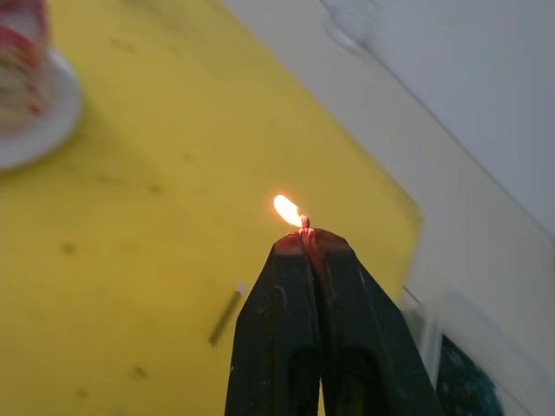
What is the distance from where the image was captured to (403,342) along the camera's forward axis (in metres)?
0.061

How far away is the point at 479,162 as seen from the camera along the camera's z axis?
1.770 feet

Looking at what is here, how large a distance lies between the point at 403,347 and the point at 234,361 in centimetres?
3.0

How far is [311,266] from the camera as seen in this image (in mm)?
79

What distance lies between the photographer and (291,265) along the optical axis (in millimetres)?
76

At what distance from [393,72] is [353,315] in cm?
54.5

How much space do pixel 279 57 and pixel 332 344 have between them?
35.3cm

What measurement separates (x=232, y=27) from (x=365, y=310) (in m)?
0.355

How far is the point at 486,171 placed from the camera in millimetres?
538

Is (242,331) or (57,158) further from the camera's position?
(57,158)

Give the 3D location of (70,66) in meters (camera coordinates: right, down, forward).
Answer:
(-0.128, -0.088, 0.210)

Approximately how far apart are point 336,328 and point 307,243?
0.090ft

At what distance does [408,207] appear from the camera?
1.113 feet

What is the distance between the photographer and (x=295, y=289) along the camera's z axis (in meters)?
0.069

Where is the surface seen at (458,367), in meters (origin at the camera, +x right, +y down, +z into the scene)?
(0.134, 0.118, 0.245)

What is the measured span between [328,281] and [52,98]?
0.195 metres

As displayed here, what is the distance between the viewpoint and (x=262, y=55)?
0.349 metres

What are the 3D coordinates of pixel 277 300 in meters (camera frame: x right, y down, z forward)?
(0.000, 0.018, 0.067)

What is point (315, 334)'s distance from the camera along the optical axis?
6.1 centimetres
